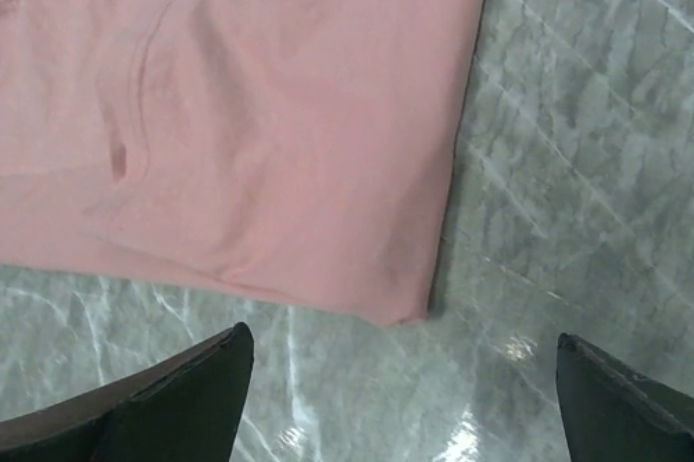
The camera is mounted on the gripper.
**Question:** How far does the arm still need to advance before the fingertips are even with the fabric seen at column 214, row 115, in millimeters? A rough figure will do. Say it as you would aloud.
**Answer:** one hundred seventy millimetres

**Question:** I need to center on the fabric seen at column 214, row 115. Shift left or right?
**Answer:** left

